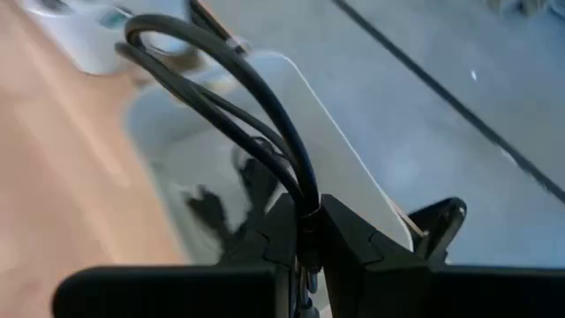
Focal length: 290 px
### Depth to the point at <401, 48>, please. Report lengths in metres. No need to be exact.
1.63

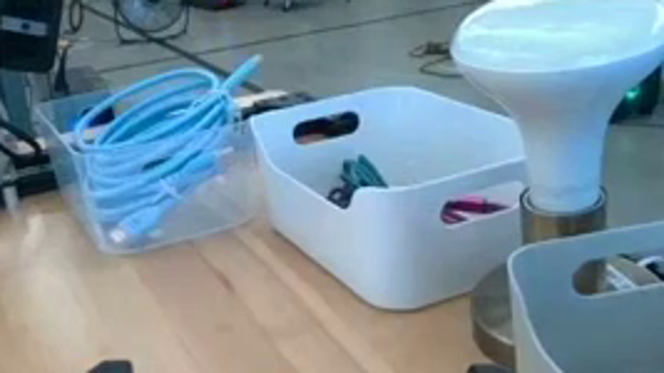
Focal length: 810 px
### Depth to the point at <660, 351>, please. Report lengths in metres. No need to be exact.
0.40

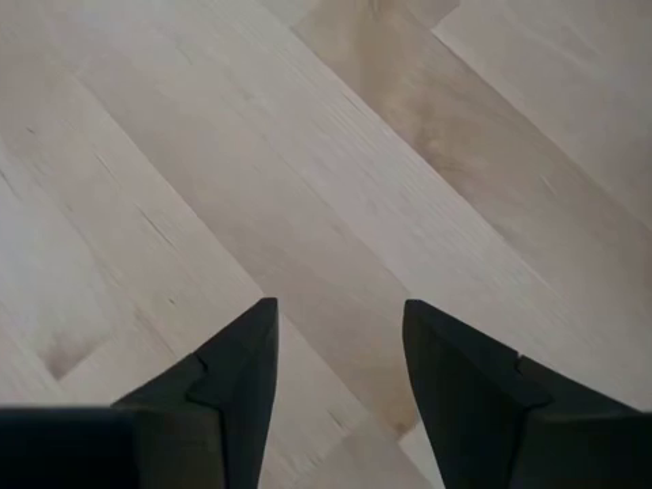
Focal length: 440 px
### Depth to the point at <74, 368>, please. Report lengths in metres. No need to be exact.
0.19

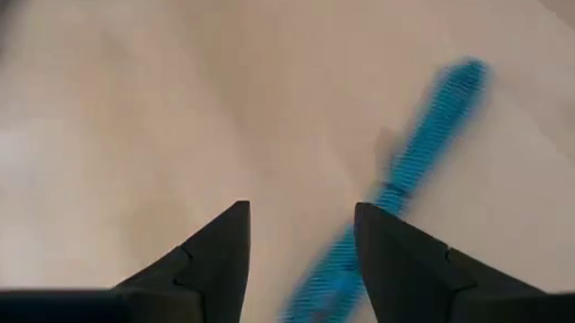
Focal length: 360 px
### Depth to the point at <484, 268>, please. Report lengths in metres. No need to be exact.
0.07

